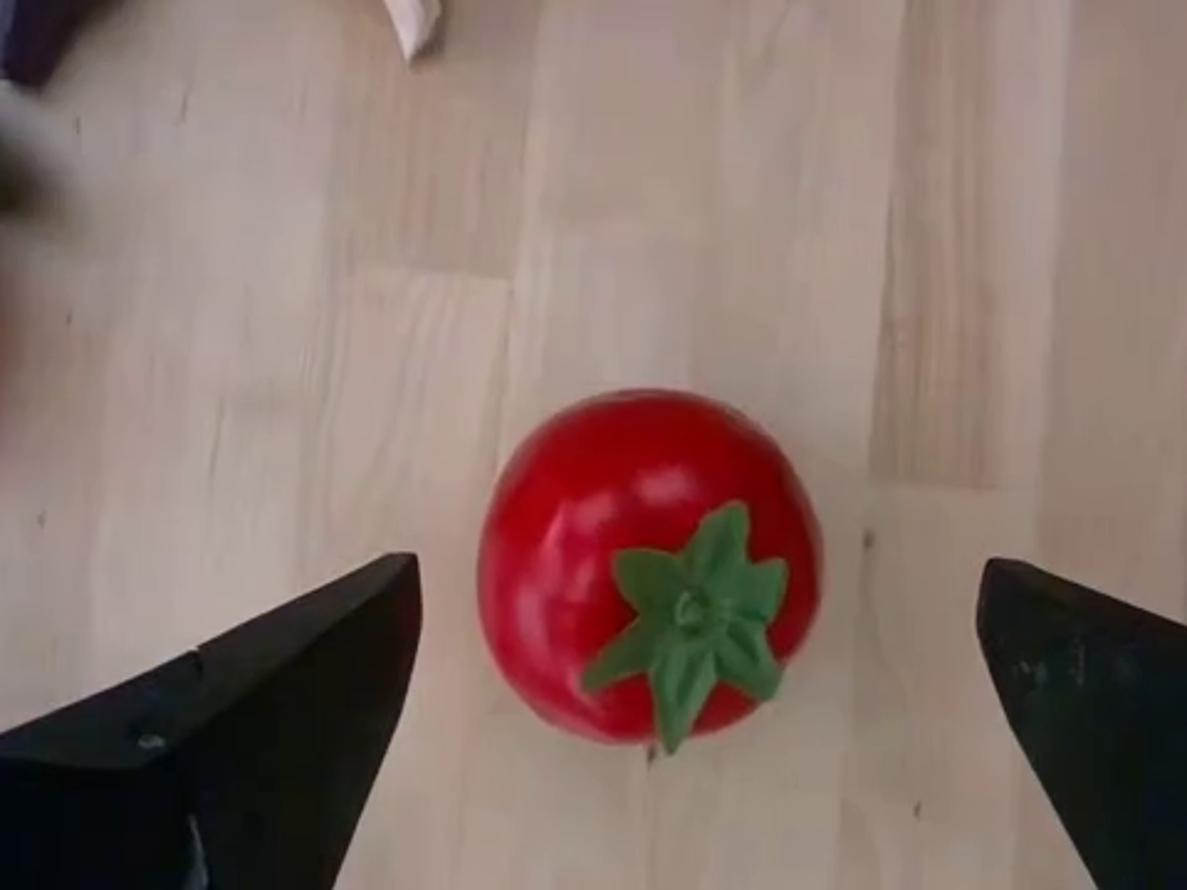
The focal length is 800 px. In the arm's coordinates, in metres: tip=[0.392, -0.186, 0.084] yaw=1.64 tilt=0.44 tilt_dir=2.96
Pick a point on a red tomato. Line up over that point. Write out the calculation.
Red tomato: pixel (651, 567)
Where the gripper would land: (645, 577)
Gap right in the image ≈ 0.001 m
Gap up in the image ≈ 0.001 m
Image right, in the arm's axes = (cos(yaw), sin(yaw)) = (cos(1.64), sin(1.64)) = (-0.069, 0.998)
Image up, in the arm's axes = (-sin(yaw), cos(yaw)) = (-0.998, -0.069)
Move = gap right × image right + gap up × image up = 0.001 × (-0.069, 0.998) + 0.001 × (-0.998, -0.069) = (-0.001, 0.001) m
New position = tip + move = (0.392, -0.186) + (-0.001, 0.001) = (0.391, -0.185) m
Length of the move = √((-0.001)² + 0.001²) = 0.001 m
Lined up before the move (within 0.02 m)? 0.001 < 0.02, so yes
